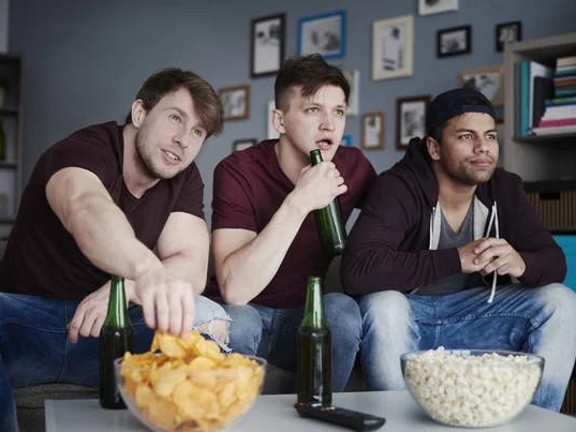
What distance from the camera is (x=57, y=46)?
596cm

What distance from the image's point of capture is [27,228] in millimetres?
1941

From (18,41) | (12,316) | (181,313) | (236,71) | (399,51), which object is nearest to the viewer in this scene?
(181,313)

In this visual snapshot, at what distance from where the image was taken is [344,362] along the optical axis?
198 cm

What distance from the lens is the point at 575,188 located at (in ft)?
10.8

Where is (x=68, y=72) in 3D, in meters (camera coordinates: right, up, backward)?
(-1.72, 1.13, -5.95)

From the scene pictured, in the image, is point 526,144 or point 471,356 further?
point 526,144

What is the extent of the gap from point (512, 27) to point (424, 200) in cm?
194

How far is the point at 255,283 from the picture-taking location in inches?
80.6

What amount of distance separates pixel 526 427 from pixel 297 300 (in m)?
1.07

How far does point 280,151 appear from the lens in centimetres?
238

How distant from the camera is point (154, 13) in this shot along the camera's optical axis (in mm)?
5580

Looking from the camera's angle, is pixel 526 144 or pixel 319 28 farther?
pixel 319 28

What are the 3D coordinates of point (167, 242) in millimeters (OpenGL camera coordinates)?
(-325, -73, -2051)

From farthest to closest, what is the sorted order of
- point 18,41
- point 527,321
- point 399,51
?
point 18,41
point 399,51
point 527,321

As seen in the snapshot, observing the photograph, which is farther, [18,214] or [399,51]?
[399,51]

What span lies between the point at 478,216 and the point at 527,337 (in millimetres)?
447

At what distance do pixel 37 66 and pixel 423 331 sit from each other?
4.77m

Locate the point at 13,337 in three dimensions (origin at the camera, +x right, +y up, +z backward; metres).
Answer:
(-0.65, -0.29, -1.79)

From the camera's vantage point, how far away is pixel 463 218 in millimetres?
2389

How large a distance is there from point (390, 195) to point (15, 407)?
1191 mm

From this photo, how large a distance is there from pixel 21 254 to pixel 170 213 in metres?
0.39

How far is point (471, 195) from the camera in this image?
2412mm
